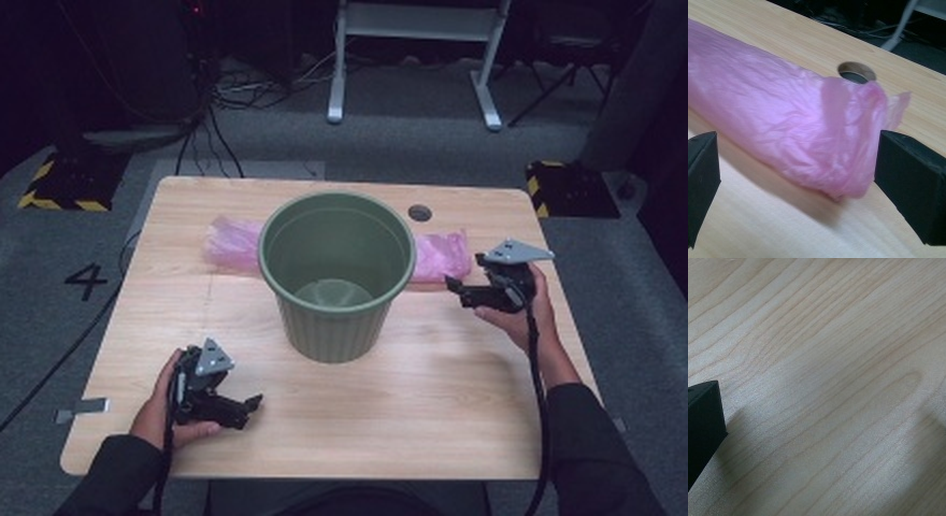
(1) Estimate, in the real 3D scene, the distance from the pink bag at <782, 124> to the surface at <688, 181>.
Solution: 5.1 inches
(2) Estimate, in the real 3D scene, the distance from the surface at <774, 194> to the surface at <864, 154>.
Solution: 2.9 inches
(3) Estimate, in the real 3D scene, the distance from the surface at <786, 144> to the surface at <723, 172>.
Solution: 2.2 inches
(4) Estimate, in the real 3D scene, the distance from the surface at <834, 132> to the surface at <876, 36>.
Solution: 72.2 inches
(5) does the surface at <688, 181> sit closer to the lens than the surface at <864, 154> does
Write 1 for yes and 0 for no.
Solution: 1
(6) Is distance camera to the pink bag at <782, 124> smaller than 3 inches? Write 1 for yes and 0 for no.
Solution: 0
